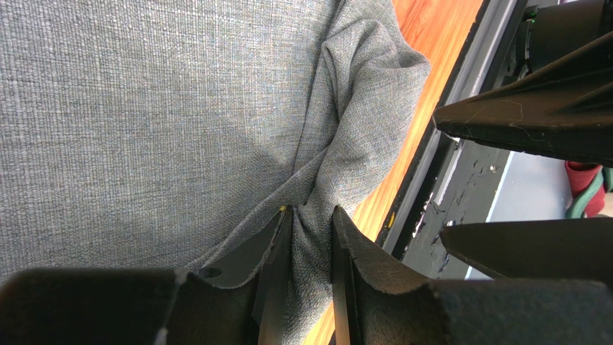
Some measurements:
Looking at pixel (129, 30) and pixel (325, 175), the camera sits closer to pixel (129, 30).
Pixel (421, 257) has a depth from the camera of 0.25 metres.
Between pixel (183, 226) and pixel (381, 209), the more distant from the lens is pixel (381, 209).
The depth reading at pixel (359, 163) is 0.14 metres.
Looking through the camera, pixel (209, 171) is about 0.13 metres away.
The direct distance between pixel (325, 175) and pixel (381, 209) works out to 0.08 metres.
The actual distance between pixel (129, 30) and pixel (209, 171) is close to 0.06 metres.
